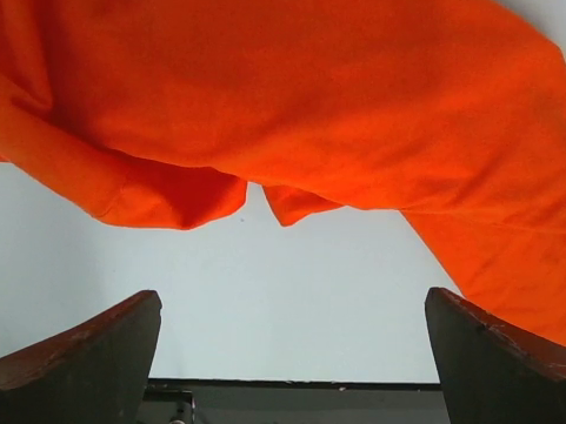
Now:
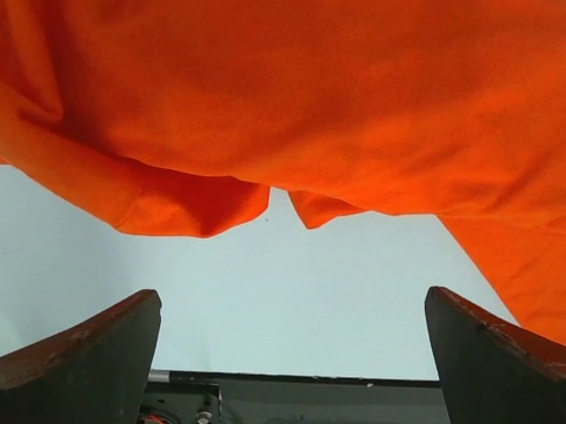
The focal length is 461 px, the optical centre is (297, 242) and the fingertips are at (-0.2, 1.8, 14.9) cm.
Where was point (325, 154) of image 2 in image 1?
[300, 147]
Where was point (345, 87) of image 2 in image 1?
[318, 85]
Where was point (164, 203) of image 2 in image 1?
[146, 194]
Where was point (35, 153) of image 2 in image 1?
[25, 139]
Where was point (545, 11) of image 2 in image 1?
[494, 23]
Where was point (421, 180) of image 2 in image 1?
[389, 175]
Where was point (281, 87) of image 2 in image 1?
[260, 83]
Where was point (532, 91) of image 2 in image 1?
[485, 94]
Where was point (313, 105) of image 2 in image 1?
[289, 101]
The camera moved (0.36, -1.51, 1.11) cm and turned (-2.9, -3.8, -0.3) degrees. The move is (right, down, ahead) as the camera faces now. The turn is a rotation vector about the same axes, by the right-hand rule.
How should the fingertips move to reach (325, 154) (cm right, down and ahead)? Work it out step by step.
Same point in image 1: (300, 147)
Lens distortion: small
With the camera's turn undone = (300, 147) rotated by (2.9, 3.8, 0.3) degrees = (331, 122)
Parallax in y = 122 - 154 = -32 px
Pixels from centre = 122 - 242 = -120 px
Depth = (focal length * move down - pixels from centre * move ahead) / parallax = (461 * (-1.51) - (-120) * 1.11) / (-32) = (-696.11 - (-133.2)) / (-32) = -562.91 / (-32) = 17.6 cm
Right of the camera = (x - centre x) * depth / focal length = (325 - 297) * 17.6 / 461 = 1.1 cm
Down from the camera = (y - centre y) * depth / focal length = (154 - 242) * 17.6 / 461 = -3.4 cm
From the fingertips = (right, down, depth) - fingertips = (1.1, -3.4, 17.6) - (-0.2, 1.8, 14.9) = (1.3, -5.2, 2.7) cm
Would the fingertips close on that exact spot? no
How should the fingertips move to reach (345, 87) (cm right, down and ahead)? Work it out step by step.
Same point in image 1: (318, 85)
Lens distortion: small
With the camera's turn undone = (318, 85) rotated by (2.9, 3.8, 0.3) degrees = (350, 58)
Parallax in y = 58 - 87 = -29 px
Pixels from centre = 58 - 242 = -184 px
Depth = (focal length * move down - pixels from centre * move ahead) / parallax = (461 * (-1.51) - (-184) * 1.11) / (-29) = (-696.11 - (-204.24)) / (-29) = -491.87 / (-29) = 17.0 cm
Right of the camera = (x - centre x) * depth / focal length = (345 - 297) * 17.0 / 461 = 1.8 cm
Down from the camera = (y - centre y) * depth / focal length = (87 - 242) * 17.0 / 461 = -5.7 cm
From the fingertips = (right, down, depth) - fingertips = (1.8, -5.7, 17.0) - (-0.2, 1.8, 14.9) = (2.0, -7.5, 2.1) cm
Would the fingertips close on that exact spot? no
